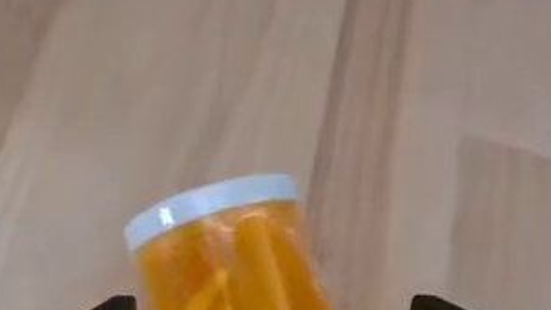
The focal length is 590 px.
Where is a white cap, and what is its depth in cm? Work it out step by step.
Location: (265, 186)
Endpoints: (124, 231), (293, 178)
Span in the image = √((293 − 124)² + (231 − 178)²) = 177 px
Physical span ≈ 4.2 cm
Distance from the camera = focal length × physical span / span in the image = 590 × 4.2 / 177 = 14.0 cm
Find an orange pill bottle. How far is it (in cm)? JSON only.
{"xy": [216, 239], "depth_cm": 13.2}
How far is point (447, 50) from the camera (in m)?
0.205
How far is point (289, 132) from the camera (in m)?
0.188
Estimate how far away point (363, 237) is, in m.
0.178
